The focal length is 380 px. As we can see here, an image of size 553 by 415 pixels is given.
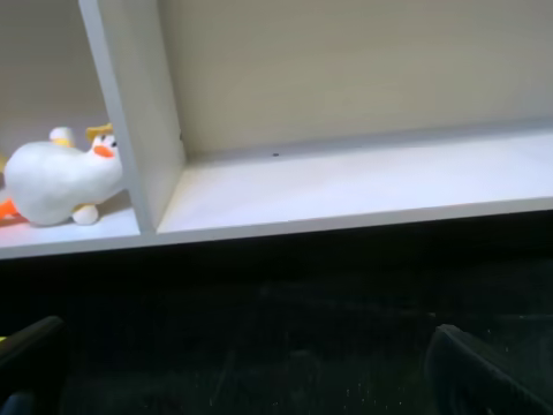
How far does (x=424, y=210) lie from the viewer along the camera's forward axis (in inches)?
12.38

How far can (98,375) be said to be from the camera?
29.3 cm

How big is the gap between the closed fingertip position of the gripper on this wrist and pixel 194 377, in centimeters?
22.0

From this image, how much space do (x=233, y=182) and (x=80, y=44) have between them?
0.736 ft

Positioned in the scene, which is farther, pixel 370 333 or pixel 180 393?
pixel 370 333

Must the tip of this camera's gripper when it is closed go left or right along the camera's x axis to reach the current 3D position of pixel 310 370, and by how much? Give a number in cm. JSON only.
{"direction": "right", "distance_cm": 3.2}

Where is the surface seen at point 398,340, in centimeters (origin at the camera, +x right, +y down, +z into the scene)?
(9.6, 10.6, 30.7)

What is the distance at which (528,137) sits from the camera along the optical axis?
0.439 m

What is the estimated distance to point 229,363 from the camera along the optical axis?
0.970 feet

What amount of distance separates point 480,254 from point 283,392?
0.829 ft

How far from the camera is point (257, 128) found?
470 mm

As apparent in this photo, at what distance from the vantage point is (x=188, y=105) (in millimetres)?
449

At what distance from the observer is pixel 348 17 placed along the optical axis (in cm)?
42.2

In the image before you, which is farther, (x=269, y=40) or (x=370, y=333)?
(x=269, y=40)

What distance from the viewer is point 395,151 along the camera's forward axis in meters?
0.430

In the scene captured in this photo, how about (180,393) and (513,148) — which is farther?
(513,148)

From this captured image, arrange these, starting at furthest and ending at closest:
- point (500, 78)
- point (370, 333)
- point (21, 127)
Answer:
point (500, 78) → point (21, 127) → point (370, 333)

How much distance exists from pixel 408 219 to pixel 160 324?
23.7 cm

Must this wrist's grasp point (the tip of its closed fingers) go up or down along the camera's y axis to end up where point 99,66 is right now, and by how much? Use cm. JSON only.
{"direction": "up", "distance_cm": 12.7}

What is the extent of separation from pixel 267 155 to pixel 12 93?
0.301m

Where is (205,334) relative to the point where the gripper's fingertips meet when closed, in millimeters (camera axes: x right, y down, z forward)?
(-55, 80, 226)

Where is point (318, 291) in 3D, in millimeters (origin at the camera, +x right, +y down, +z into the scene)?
(40, 80, 366)

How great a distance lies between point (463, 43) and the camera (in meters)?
0.444

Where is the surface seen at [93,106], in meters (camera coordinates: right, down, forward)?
(-0.211, -0.116, 0.420)

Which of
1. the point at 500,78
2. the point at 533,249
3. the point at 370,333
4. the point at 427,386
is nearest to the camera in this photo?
the point at 427,386

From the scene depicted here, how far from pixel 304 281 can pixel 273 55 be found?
0.837ft

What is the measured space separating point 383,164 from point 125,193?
0.868ft
